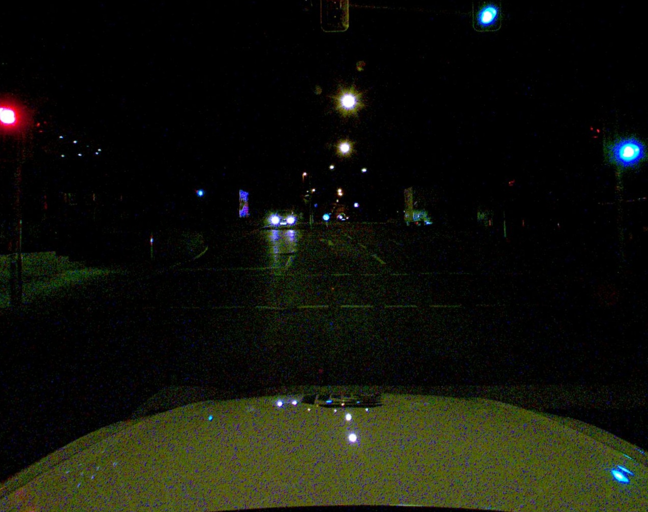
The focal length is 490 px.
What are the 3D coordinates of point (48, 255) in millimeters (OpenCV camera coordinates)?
(-6324, -22, 11552)

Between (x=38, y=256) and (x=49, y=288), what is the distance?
179 centimetres

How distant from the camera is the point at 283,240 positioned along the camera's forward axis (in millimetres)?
25366

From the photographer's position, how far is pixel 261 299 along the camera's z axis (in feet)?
28.2

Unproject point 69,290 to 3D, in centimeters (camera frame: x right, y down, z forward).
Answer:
(-482, 63, 959)

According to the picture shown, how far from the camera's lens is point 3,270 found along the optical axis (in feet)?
33.1

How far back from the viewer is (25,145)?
830cm

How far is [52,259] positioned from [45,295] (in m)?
2.98

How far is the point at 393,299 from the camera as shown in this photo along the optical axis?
8439mm

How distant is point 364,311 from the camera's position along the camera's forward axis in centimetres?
755

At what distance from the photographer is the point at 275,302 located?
846 centimetres

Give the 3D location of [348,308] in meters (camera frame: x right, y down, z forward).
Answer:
(0.39, 0.80, 7.80)

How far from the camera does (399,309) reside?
7.58 meters

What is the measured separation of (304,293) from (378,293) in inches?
54.0

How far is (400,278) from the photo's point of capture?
36.2 ft

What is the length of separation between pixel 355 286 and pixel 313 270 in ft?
9.73

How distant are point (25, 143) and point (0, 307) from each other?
2680 mm
